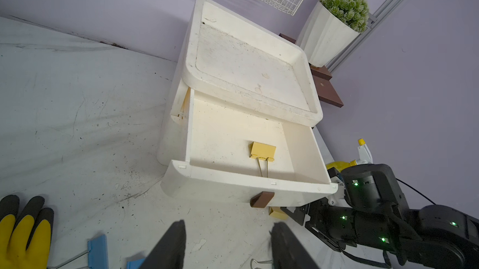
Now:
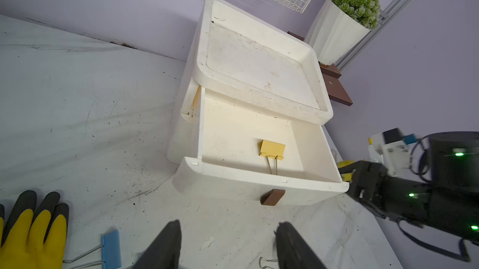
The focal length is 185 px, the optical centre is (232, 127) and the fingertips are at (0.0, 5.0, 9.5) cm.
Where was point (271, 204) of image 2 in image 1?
[260, 206]
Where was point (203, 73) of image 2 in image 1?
[192, 75]
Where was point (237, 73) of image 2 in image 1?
[227, 75]
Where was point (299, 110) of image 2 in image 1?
[289, 112]
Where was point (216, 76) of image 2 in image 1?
[206, 78]
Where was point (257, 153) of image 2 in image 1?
[247, 155]
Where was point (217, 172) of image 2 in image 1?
[205, 175]
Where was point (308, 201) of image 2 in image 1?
[298, 203]
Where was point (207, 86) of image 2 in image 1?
[197, 88]
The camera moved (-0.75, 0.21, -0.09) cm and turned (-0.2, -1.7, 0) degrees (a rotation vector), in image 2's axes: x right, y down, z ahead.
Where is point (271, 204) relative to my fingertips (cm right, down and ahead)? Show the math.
Same point in image 1: (260, 206)
Lens distortion: small
Corrected for the turn = (260, 206) rotated by (0.2, 1.7, 0) degrees = (266, 206)
Shift in x = 266 - 271 = -5 px, too small to triangulate
Depth by eye ~ 27.0 cm
Right of the camera ~ 5.7 cm
Down from the camera ~ 10.6 cm
Offset = (right, down, depth) - fingertips = (5.7, 10.6, 27.0) - (0.0, 5.0, 9.5) = (5.7, 5.6, 17.5) cm
Would the fingertips close on that exact spot? no
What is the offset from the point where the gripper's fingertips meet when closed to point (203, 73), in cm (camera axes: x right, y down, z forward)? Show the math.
Same point in image 1: (192, 75)
Lens distortion: small
Corrected for the turn = (192, 75) rotated by (0.2, 1.7, 0) degrees = (198, 75)
Shift in x = 198 - 203 = -5 px, too small to triangulate
Depth by eye ~ 25.9 cm
Right of the camera ~ -4.0 cm
Down from the camera ~ -7.0 cm
Offset = (right, down, depth) - fingertips = (-4.0, -7.0, 25.9) - (0.0, 5.0, 9.5) = (-4.0, -12.0, 16.4) cm
Would the fingertips close on that exact spot? no
